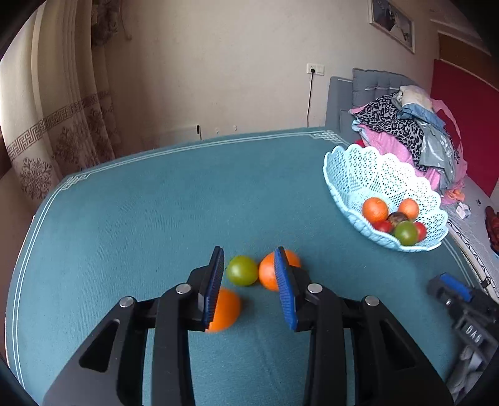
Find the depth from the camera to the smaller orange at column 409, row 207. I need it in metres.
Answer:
Around 0.206 metres
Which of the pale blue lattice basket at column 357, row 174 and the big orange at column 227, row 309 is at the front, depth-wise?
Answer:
The big orange
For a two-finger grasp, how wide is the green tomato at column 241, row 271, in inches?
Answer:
Around 1.2 inches
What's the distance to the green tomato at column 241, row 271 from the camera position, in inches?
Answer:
Around 6.6 inches
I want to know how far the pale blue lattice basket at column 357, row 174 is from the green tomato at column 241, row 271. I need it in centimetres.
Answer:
Around 25.8 centimetres
